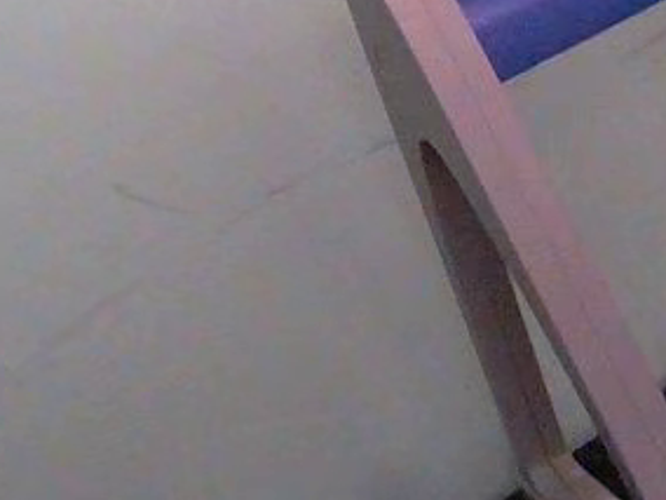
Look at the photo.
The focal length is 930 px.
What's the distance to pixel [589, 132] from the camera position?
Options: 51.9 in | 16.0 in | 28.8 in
16.0 in

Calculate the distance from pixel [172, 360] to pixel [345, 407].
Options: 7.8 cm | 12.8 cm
7.8 cm

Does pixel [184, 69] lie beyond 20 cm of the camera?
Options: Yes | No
Yes

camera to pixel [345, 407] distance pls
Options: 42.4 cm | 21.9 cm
42.4 cm

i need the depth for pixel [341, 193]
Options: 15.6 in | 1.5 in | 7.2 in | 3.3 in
15.6 in

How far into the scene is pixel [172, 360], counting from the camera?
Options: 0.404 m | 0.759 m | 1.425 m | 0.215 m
0.404 m

